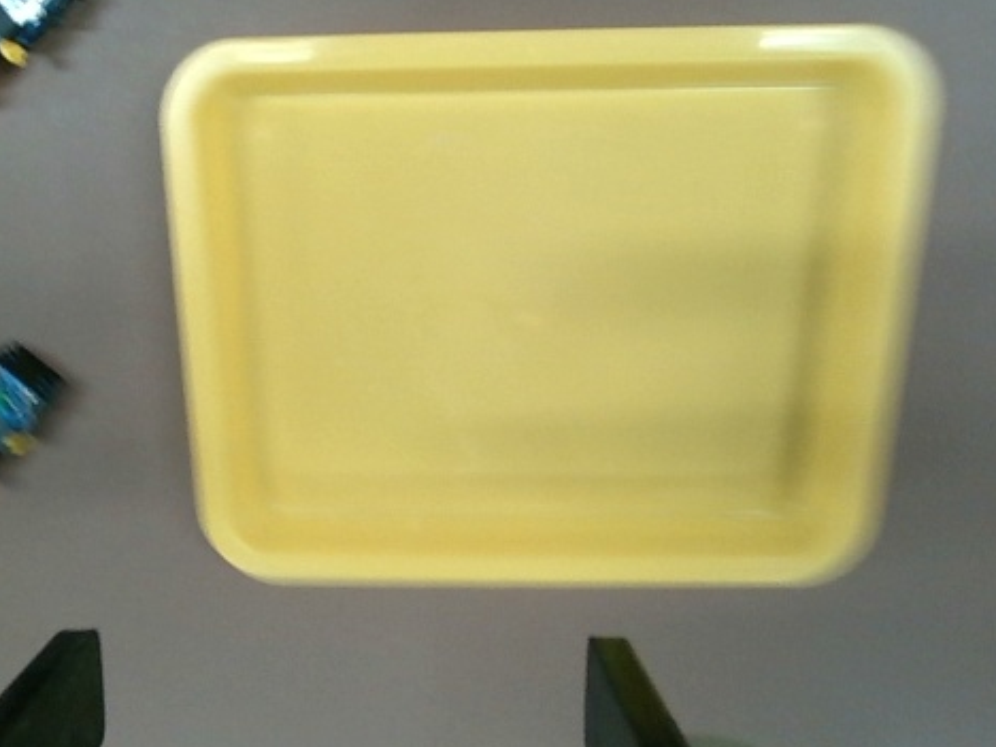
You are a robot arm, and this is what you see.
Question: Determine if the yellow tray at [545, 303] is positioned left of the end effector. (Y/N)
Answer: N

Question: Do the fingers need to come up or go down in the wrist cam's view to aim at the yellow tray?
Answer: Up in the wrist-cam view.

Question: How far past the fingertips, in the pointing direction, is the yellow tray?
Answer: Estimated 25.2 cm.

